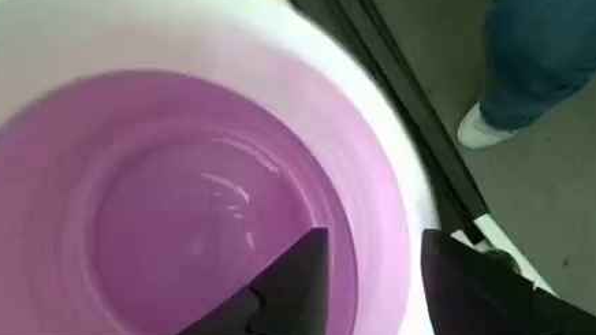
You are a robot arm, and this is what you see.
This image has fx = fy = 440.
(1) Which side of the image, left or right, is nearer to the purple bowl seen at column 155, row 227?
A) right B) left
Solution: B) left
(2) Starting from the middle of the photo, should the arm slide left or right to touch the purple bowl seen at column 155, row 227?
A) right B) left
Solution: B) left
